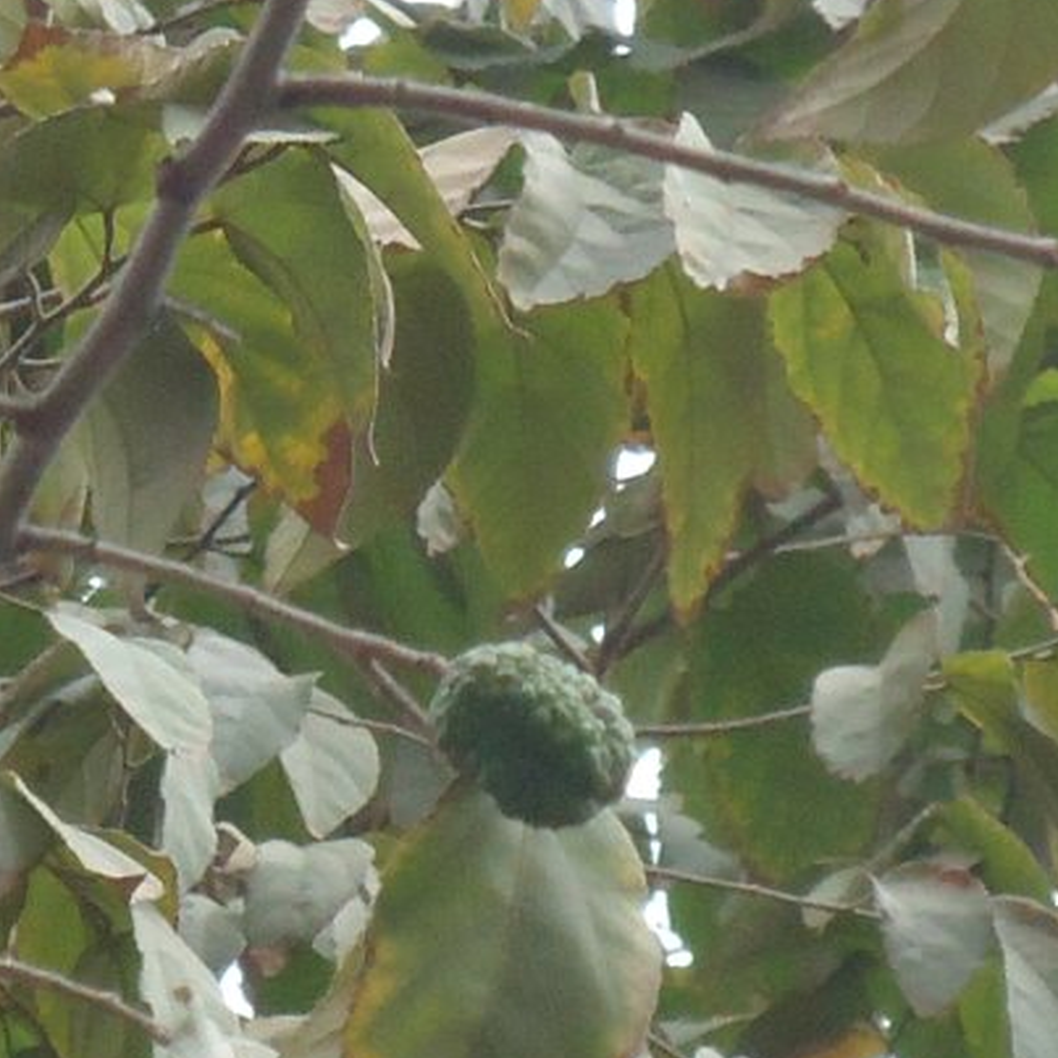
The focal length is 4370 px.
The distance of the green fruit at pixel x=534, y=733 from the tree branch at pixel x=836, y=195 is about 12.1 centimetres.
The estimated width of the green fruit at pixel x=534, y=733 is 3.3 centimetres.
